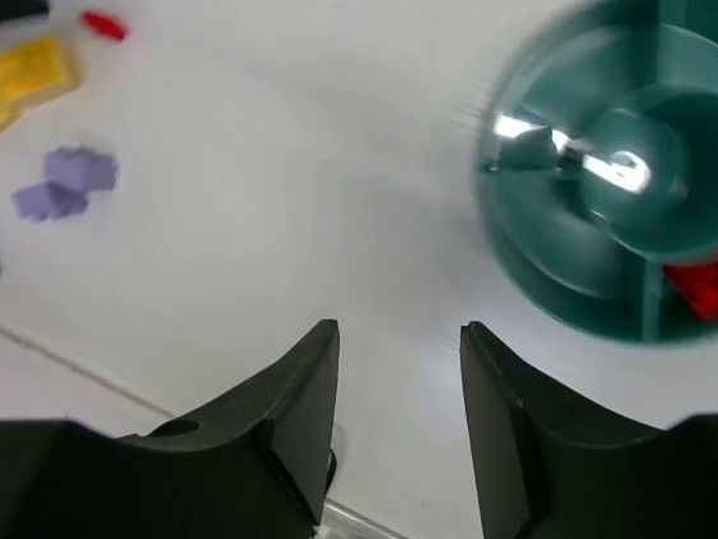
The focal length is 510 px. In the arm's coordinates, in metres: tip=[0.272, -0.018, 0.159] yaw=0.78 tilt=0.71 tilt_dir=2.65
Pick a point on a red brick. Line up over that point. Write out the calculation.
Red brick: pixel (717, 284)
Where the gripper would land: (470, 244)
Offset right in the image ≈ 0.117 m
Offset up in the image ≈ -0.001 m
Image right, in the arm's axes = (cos(yaw), sin(yaw)) = (cos(0.78), sin(0.78)) = (0.711, 0.703)
Image up, in the arm's axes = (-sin(yaw), cos(yaw)) = (-0.703, 0.711)
Move = offset right × image right + offset up × image up = 0.117 × (0.711, 0.703) + (-0.001) × (-0.703, 0.711) = (0.084, 0.082) m
Target = tip + move = (0.272, -0.018) + (0.084, 0.082) = (0.356, 0.064) m
Distance to move = √(0.084² + 0.082²) = 0.117 m
Lined up already (within 0.02 m)? 0.117 ≥ 0.02, so no
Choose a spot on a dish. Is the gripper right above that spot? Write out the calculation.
Dish: pixel (553, 291)
Where the gripper would land: (470, 244)
Offset right in the image ≈ 0.048 m
Offset up in the image ≈ -0.008 m
Image right, in the arm's axes = (cos(yaw), sin(yaw)) = (cos(0.78), sin(0.78)) = (0.711, 0.703)
Image up, in the arm's axes = (-sin(yaw), cos(yaw)) = (-0.703, 0.711)
Move = offset right × image right + offset up × image up = 0.048 × (0.711, 0.703) + (-0.008) × (-0.703, 0.711) = (0.040, 0.028) m
Target = tip + move = (0.272, -0.018) + (0.040, 0.028) = (0.312, 0.010) m
Distance to move = √(0.040² + 0.028²) = 0.049 m
Lined up (within 0.02 m)? 0.049 ≥ 0.02, so no
